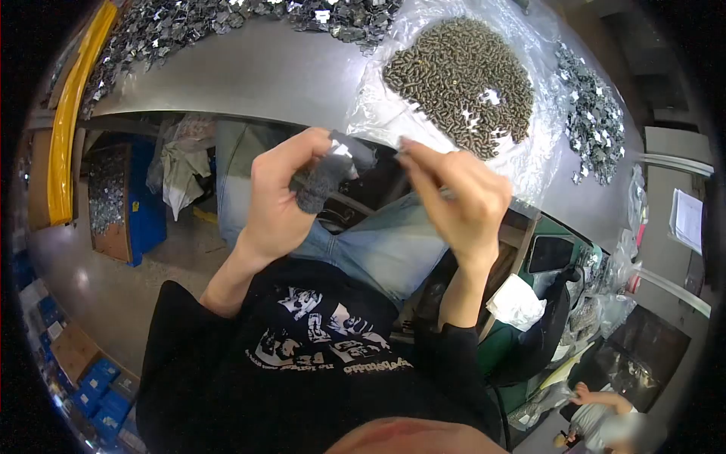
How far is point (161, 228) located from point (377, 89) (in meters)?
1.22

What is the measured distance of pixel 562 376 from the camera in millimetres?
484

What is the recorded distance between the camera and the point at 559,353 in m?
0.41

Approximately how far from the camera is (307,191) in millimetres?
165

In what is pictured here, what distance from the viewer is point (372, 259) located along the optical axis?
48.0cm

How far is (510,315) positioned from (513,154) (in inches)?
11.65

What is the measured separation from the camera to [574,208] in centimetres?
34.1

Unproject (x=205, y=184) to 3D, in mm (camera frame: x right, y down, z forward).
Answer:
(-542, -162, 636)

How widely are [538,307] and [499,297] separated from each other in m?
0.10

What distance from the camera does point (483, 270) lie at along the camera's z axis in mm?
239

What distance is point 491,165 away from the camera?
285mm

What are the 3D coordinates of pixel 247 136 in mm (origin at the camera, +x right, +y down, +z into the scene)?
(-234, -189, 388)

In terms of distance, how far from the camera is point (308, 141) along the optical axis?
156mm

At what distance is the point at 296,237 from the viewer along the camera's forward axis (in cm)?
19.2

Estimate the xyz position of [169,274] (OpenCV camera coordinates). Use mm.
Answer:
(-1156, 244, 989)
